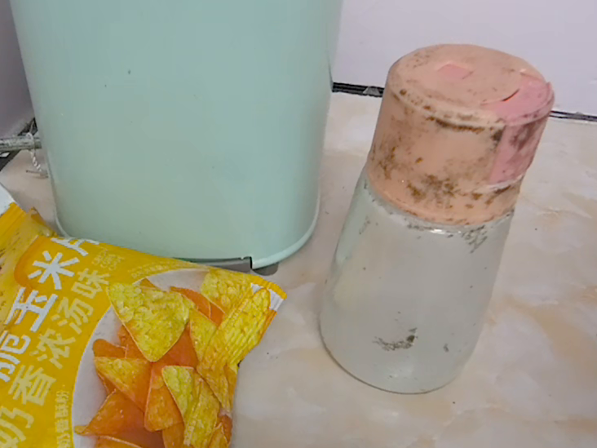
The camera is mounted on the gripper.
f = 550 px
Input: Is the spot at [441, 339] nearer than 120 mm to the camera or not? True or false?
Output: false
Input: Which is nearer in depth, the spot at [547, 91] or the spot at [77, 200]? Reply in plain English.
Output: Of the spot at [547, 91] and the spot at [77, 200], the one in front from the camera's view is the spot at [547, 91].
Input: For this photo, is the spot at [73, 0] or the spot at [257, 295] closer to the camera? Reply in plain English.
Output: Of the spot at [73, 0] and the spot at [257, 295], the lower depth value goes to the spot at [73, 0].
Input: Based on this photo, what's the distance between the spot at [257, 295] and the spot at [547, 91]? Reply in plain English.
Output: The spot at [257, 295] and the spot at [547, 91] sit about 118 mm from each other.
